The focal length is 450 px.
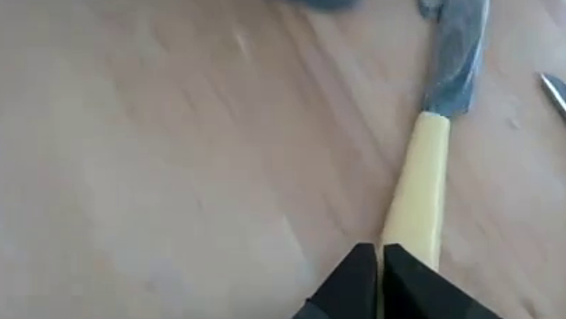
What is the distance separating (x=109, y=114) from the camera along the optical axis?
4.75 inches

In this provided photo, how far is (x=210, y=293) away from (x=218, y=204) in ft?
0.07

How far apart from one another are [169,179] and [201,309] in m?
0.03

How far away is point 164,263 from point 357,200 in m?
0.05

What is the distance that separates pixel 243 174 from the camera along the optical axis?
119 mm

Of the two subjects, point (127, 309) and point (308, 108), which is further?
point (308, 108)

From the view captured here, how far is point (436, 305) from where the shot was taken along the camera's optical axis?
0.07 metres

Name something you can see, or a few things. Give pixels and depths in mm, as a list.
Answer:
- knife (431, 176): 122 mm

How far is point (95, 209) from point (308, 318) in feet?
0.21

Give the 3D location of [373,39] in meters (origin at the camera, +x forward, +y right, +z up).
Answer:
(0.143, 0.029, 0.037)

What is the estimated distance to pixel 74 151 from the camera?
0.12 meters

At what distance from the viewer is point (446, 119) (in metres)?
0.13

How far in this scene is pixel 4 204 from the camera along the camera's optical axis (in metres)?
0.11

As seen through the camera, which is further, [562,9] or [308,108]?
[562,9]

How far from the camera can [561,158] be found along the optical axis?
0.444 feet

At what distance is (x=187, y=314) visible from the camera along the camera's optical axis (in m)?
0.10

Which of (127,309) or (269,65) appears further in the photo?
(269,65)

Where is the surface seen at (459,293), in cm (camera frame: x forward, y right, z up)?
(7.4, 3.0, -2.3)
